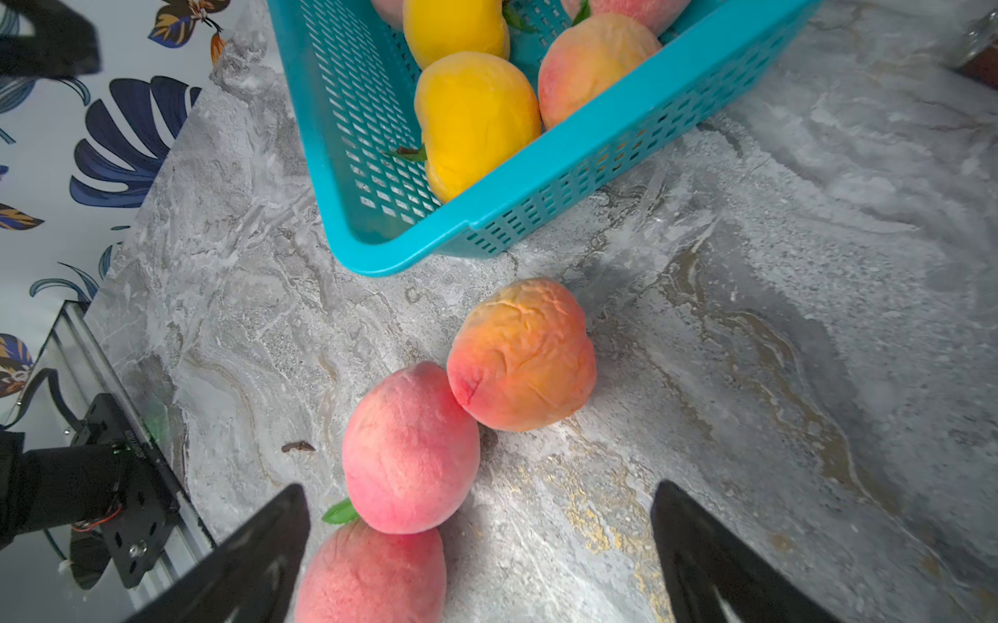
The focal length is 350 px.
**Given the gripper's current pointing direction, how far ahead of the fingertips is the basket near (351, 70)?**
9.0 inches.

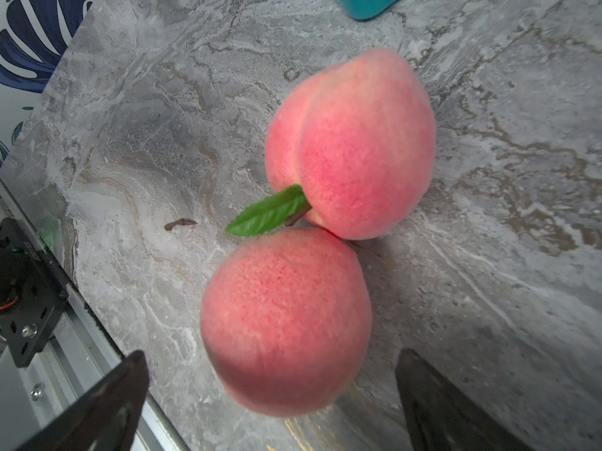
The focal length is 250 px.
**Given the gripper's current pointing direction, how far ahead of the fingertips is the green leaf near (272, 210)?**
1.7 inches.

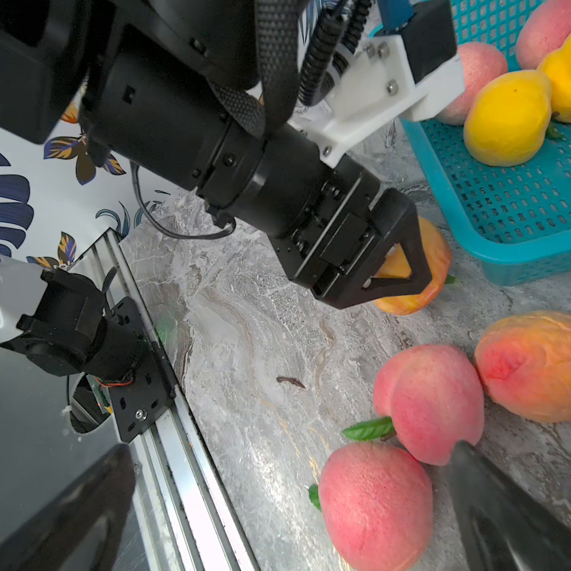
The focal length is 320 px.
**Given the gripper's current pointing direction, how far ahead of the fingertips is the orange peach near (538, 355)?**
3.8 inches.

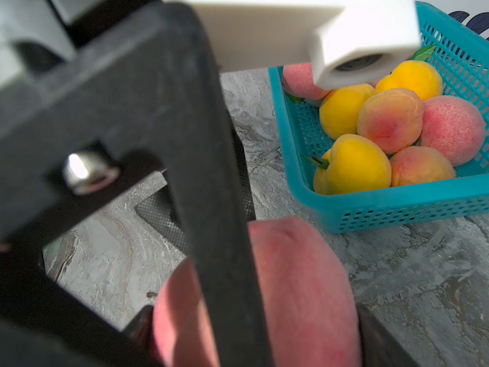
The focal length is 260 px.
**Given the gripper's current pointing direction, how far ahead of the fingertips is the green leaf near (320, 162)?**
8.4 inches.

